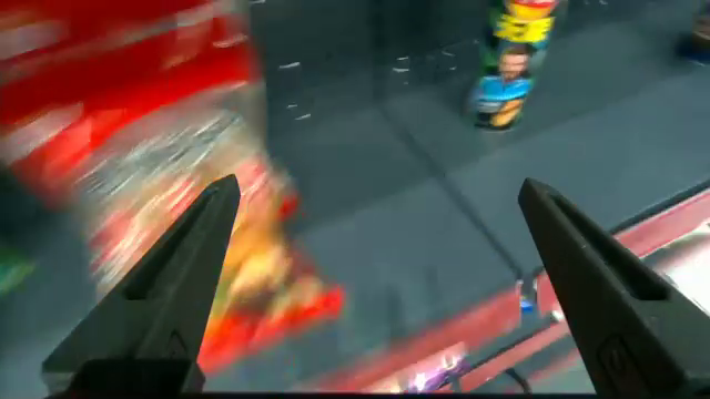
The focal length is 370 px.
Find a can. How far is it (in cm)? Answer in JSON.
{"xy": [524, 18], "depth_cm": 33.0}
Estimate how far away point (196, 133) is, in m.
0.266
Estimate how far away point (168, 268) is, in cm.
8.9
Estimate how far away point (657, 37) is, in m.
0.552
